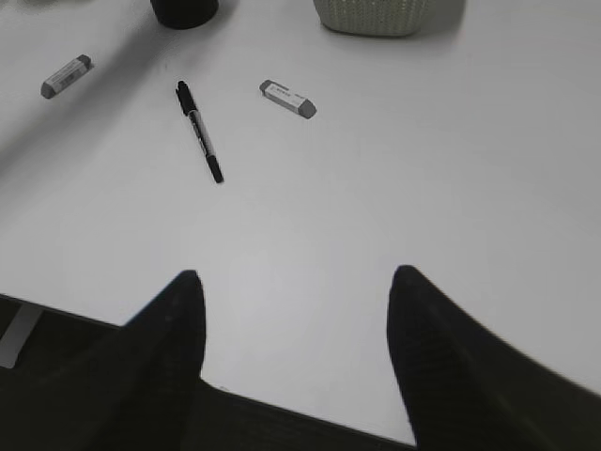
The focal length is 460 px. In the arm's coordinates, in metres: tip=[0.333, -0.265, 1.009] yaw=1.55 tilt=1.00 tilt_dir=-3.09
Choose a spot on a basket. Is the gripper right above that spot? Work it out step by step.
Basket: at (374, 18)
Where the gripper would land: (332, 427)
Gap right in the picture ≈ 0.067 m
Gap up in the picture ≈ 0.385 m
Picture right, in the arm's axes = (cos(yaw), sin(yaw)) = (cos(1.55), sin(1.55)) = (0.021, 1.000)
Picture up, in the arm's axes = (-sin(yaw), cos(yaw)) = (-1.000, 0.021)
Move = gap right × picture right + gap up × picture up = 0.067 × (0.021, 1.000) + 0.385 × (-1.000, 0.021) = (-0.384, 0.075) m
Target = tip + move = (0.333, -0.265) + (-0.384, 0.075) = (-0.051, -0.190) m
Distance to move = √((-0.384)² + 0.075²) = 0.391 m
Lined up (within 0.02 m)? 0.391 ≥ 0.02, so no
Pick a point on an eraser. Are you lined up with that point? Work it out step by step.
Eraser: at (272, 89)
Where the gripper would land: (332, 427)
Gap right in the picture ≈ -0.043 m
Gap up in the picture ≈ 0.313 m
Picture right, in the arm's axes = (cos(yaw), sin(yaw)) = (cos(1.55), sin(1.55)) = (0.021, 1.000)
Picture up, in the arm's axes = (-sin(yaw), cos(yaw)) = (-1.000, 0.021)
Move = gap right × picture right + gap up × picture up = -0.043 × (0.021, 1.000) + 0.313 × (-1.000, 0.021) = (-0.314, -0.036) m
Target = tip + move = (0.333, -0.265) + (-0.314, -0.036) = (0.019, -0.301) m
Distance to move = √((-0.314)² + (-0.036)²) = 0.316 m
Lined up (within 0.02 m)? 0.316 ≥ 0.02, so no
